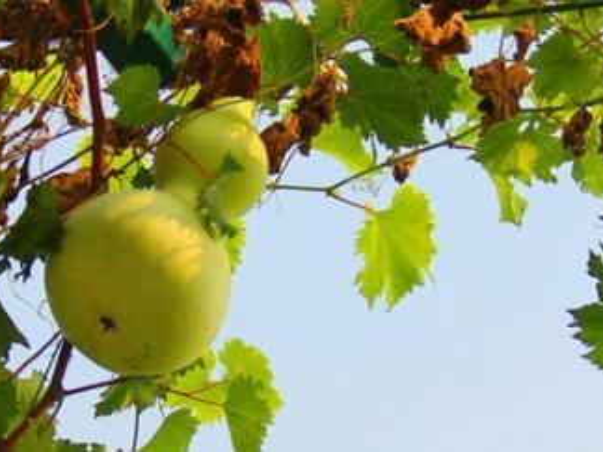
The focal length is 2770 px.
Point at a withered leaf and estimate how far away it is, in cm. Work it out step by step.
Position in the image: (302, 119)
Edges: (268, 172), (335, 75)
Size in pixels = √((335 − 268)² + (172 − 75)²) = 118 px
Physical size ≈ 10.6 cm
Depth = focal length × physical size ÷ size in pixels = 2770 × 10.6 ÷ 118 = 248.8 cm
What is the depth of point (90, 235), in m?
2.148
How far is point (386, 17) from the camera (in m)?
2.589
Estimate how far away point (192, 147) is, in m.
2.321
